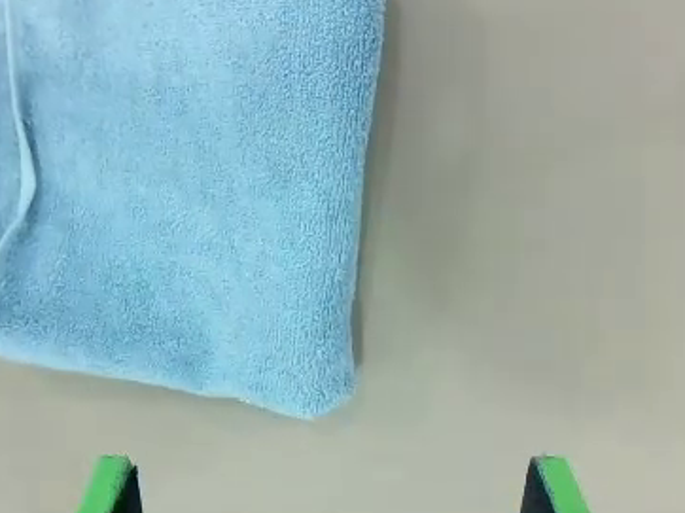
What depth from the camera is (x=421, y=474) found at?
0.302m

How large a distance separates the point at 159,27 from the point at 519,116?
14.7 centimetres

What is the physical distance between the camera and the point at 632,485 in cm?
29.6

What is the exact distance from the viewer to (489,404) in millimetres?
292

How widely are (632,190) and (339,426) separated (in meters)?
0.163

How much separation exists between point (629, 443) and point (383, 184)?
164 millimetres

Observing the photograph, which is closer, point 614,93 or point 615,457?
point 614,93

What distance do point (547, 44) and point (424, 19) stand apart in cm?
5.0

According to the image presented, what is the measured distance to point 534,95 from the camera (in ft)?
0.858

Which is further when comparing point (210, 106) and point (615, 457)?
point (615, 457)

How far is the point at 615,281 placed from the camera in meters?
0.275

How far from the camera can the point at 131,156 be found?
0.277 metres

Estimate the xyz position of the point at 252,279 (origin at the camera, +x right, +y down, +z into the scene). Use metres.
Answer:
(-0.037, 0.009, 0.279)

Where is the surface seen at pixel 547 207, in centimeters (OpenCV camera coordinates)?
(8.4, -2.0, 27.1)

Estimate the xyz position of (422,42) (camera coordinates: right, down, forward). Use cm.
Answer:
(3.2, -8.4, 26.0)

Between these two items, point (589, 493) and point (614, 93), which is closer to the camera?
point (614, 93)

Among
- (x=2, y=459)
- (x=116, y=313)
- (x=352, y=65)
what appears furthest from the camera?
(x=2, y=459)

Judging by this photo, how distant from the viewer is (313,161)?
257 mm

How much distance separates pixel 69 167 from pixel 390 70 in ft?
0.467

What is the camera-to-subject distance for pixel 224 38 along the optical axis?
248 mm

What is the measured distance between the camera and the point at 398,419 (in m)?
0.296

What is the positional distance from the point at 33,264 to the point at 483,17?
220 mm

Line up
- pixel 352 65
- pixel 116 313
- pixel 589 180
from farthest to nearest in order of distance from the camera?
pixel 116 313
pixel 589 180
pixel 352 65
